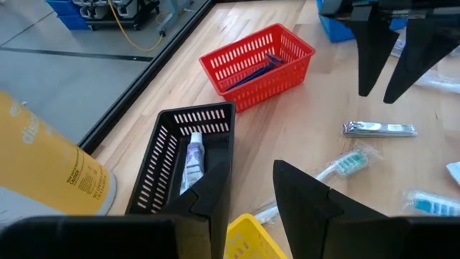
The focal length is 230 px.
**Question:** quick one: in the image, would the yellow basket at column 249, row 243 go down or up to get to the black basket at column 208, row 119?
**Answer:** Up.

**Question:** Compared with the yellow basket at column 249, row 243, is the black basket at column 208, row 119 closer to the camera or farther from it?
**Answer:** Farther.

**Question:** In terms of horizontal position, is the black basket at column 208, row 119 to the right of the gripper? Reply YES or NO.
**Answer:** NO.

